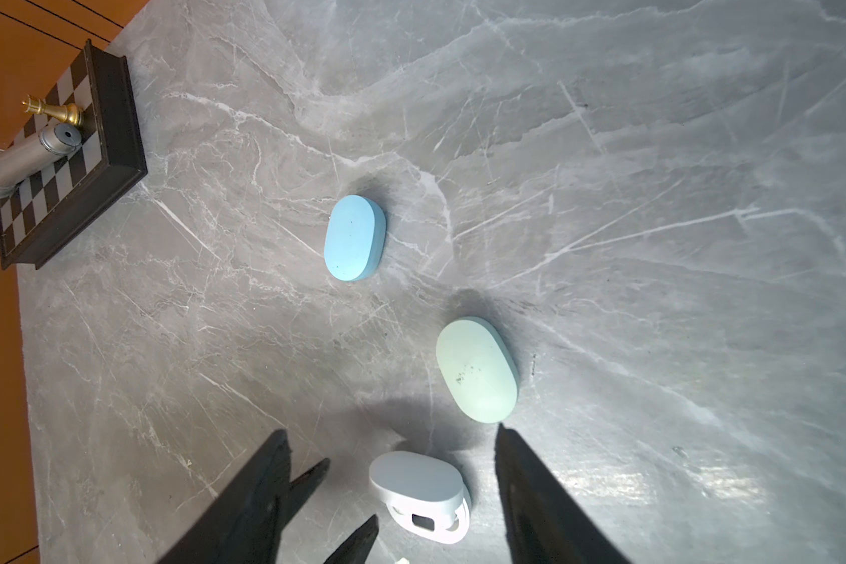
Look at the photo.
Operator check: the blue case at x=359, y=224 left or right of TCP? Reply in plain English. -> The answer is left.
How much more forward travel do the fingers need to be level with the blue case at x=359, y=224? No need to be exact. Reply in plain English. -> That'd be 6 inches.
Hand frame: the white charging case at x=419, y=485's up/down offset from the tool axis? No need to be exact. Reply in plain English. -> About 5 inches down.
The white charging case at x=419, y=485 — depth? No need to be exact. Reply in plain English. -> Roughly 8 inches from the viewpoint.
